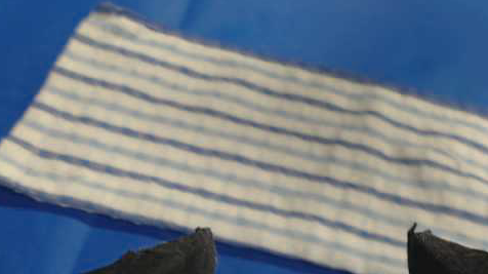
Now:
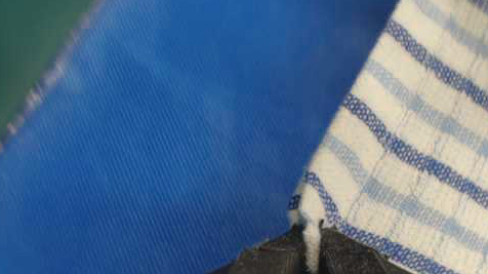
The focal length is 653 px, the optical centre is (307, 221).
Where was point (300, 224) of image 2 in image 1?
moved
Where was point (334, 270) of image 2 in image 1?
on the gripper
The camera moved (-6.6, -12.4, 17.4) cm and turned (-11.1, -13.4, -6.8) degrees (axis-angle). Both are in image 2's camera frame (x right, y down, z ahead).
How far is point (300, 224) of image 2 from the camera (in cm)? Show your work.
Match in image 1: it moved, so can't triangulate
Estimated depth ≈ 15.0 cm
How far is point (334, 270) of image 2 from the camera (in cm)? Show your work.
Match in image 1: it moves with the camera, so can't triangulate
Estimated depth ≈ 12.4 cm
